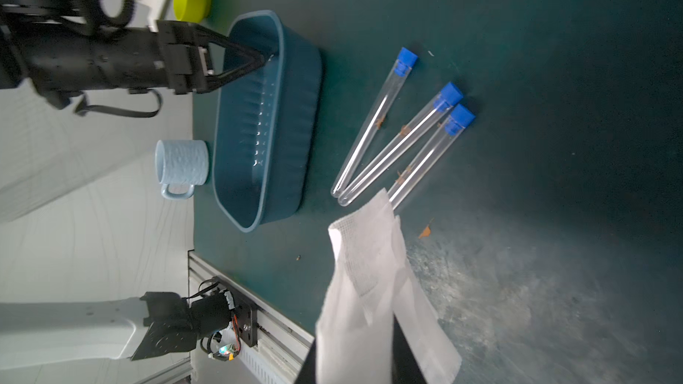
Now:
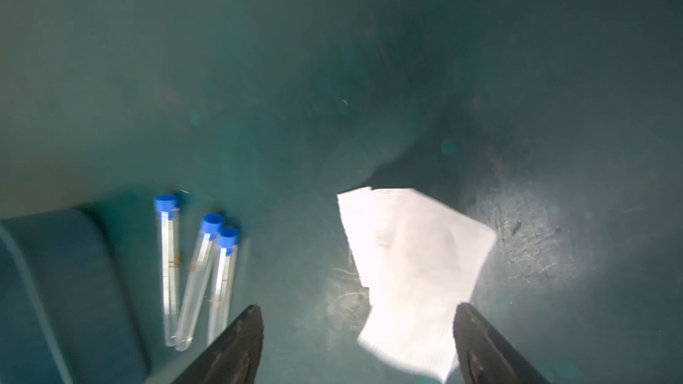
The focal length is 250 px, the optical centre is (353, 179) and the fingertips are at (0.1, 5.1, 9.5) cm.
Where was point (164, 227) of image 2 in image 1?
[392, 82]
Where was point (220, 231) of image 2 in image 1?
[461, 103]
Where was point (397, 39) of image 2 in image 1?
out of view
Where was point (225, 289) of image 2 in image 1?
[421, 169]
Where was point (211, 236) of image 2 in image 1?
[444, 105]
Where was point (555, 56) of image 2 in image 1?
out of view
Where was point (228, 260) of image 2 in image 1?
[448, 139]
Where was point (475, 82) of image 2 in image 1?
out of view
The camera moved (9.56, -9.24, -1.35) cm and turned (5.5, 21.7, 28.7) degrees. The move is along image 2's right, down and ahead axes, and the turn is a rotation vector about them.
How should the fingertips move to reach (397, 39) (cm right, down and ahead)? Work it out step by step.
In image 1: out of view, so can't triangulate
Depth by eye ≈ 16.2 cm
Right of the camera ≈ 2.9 cm
Down from the camera ≈ -8.5 cm
Offset = (right, down, depth) - fingertips = (2.9, -8.5, 16.2) - (0.1, 5.1, 9.5) = (2.8, -13.6, 6.7) cm
Between the fingers? no
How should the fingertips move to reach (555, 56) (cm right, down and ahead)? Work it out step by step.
In image 1: out of view, so can't triangulate
Depth by eye ≈ 13.8 cm
Right of the camera ≈ 11.2 cm
Down from the camera ≈ -6.3 cm
Offset = (right, down, depth) - fingertips = (11.2, -6.3, 13.8) - (0.1, 5.1, 9.5) = (11.1, -11.4, 4.3) cm
Between the fingers? no
